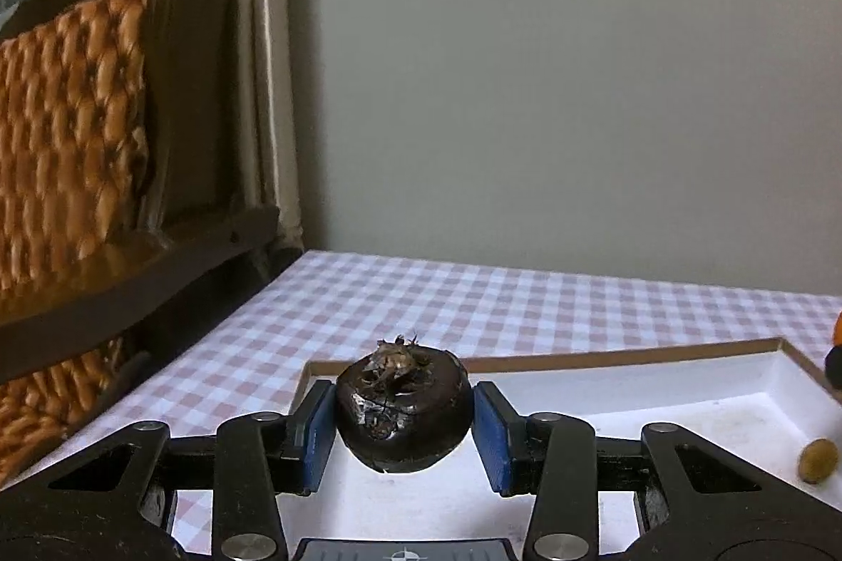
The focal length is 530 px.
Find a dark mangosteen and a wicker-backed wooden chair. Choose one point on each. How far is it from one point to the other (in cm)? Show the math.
Dark mangosteen: pixel (404, 418), depth ≈ 13.2 cm
Wicker-backed wooden chair: pixel (14, 172), depth ≈ 56.9 cm
Offset in the image plane ≈ 55.1 cm
Depth offset = 56.9 - 13.2 = 43.7 cm
Straight-line distance = √(offset in the image plane² + depth offset²) = √(55.1² + 43.7²) = 70.3 cm
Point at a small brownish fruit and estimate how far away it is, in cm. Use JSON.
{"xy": [818, 460], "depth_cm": 22.2}
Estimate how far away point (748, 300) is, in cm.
47.0
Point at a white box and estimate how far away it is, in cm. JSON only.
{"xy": [677, 364], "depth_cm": 31.1}
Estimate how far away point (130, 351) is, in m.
0.509
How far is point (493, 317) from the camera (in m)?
0.470
